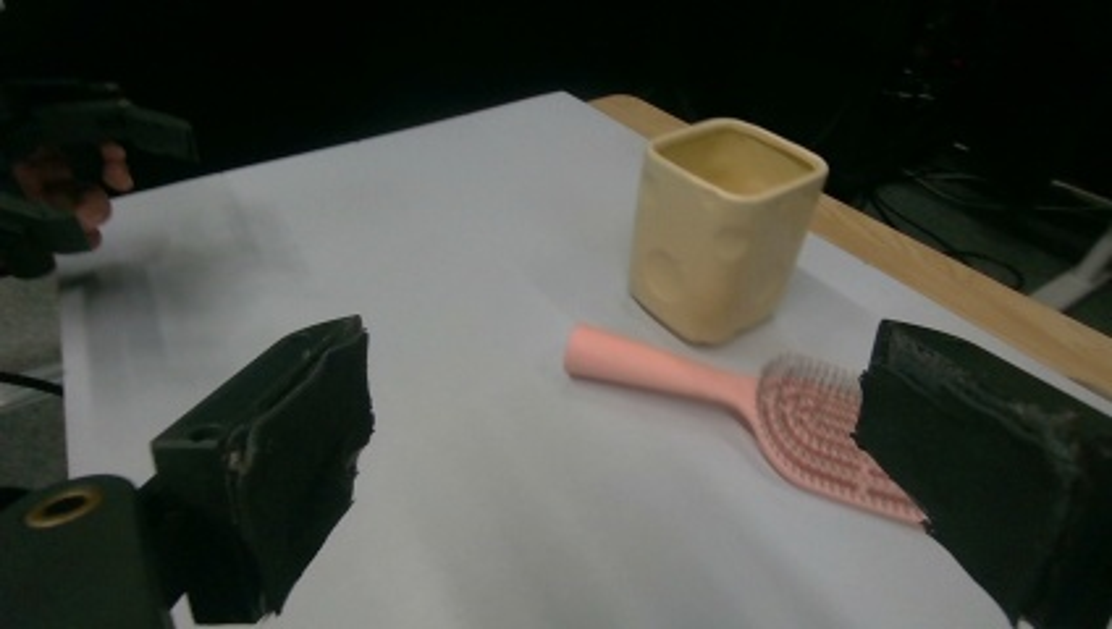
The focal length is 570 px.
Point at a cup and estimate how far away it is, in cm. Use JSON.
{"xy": [751, 163], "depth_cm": 35.0}
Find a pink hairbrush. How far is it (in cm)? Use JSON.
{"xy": [798, 402], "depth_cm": 29.8}
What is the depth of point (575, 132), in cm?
57.9
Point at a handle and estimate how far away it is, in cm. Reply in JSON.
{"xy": [612, 360], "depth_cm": 31.4}
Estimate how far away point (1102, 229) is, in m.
1.56
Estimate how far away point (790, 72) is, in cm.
144.5
